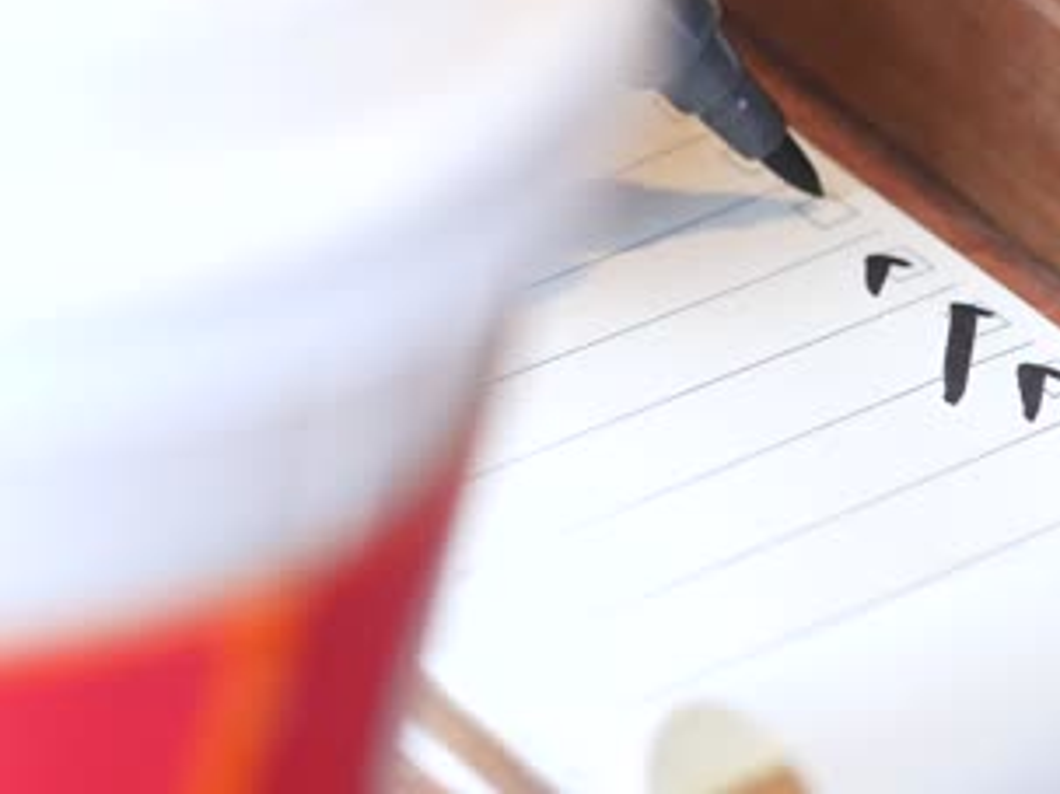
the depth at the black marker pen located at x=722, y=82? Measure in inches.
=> 20.1 inches
